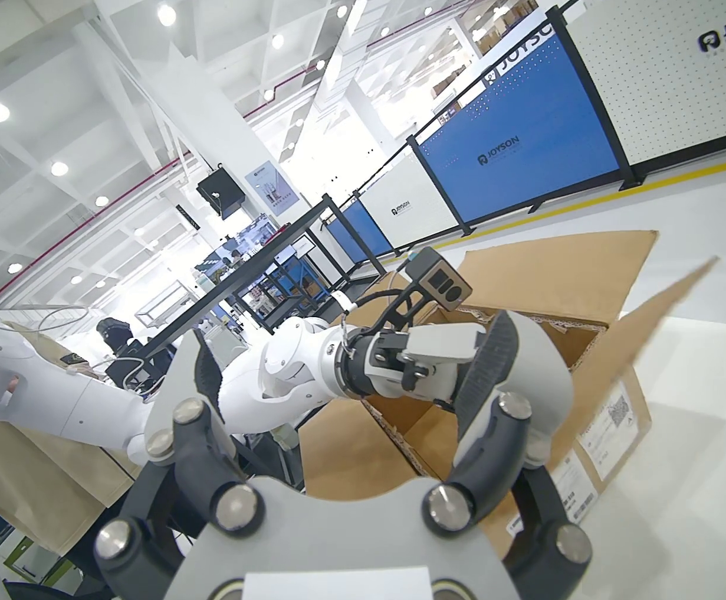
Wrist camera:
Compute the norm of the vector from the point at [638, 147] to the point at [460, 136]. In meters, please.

Roughly 1.340 meters.

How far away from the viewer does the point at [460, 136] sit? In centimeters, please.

The depth is 258.6 centimeters.

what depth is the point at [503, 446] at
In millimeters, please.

68 millimeters from the camera.

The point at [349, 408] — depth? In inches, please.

Close to 17.7 inches.

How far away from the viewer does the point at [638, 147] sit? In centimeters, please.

It's 171.2 centimeters away.

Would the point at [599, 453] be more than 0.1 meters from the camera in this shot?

yes

